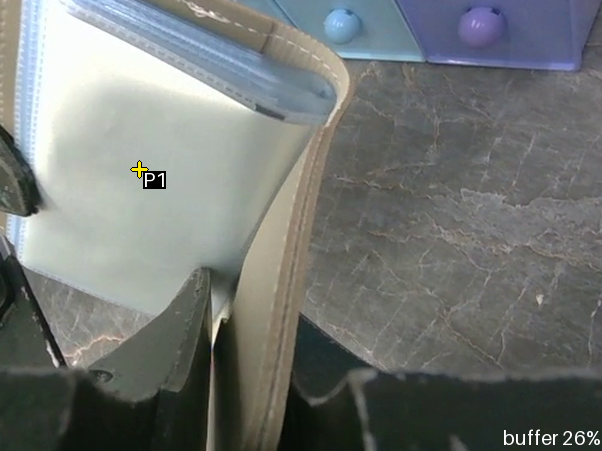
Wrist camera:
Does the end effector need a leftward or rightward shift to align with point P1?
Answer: Left.
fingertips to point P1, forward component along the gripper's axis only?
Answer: 0.6cm.
